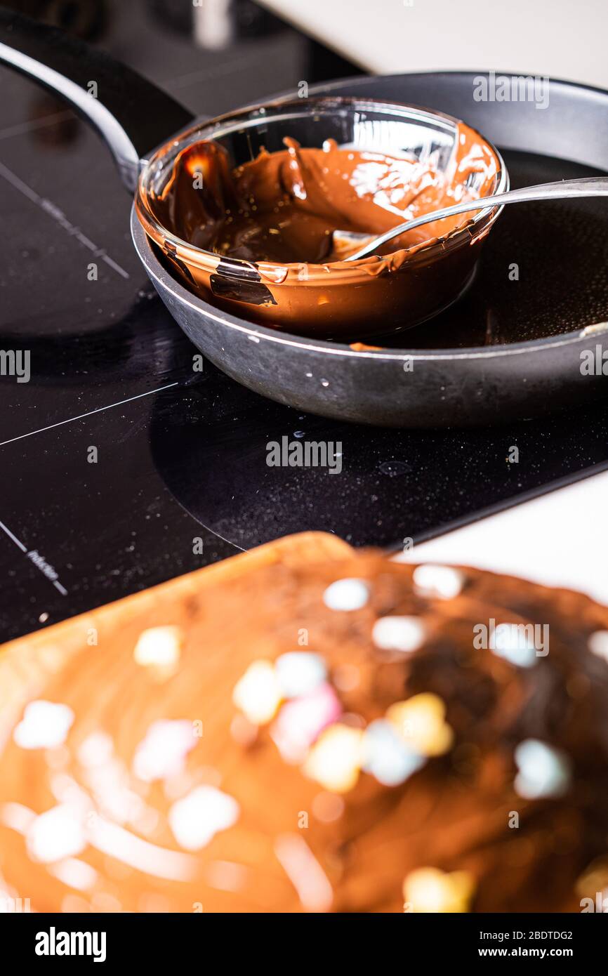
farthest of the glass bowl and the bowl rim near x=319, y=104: the bowl rim
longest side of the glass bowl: 14.6 cm
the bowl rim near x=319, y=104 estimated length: 16.7 cm
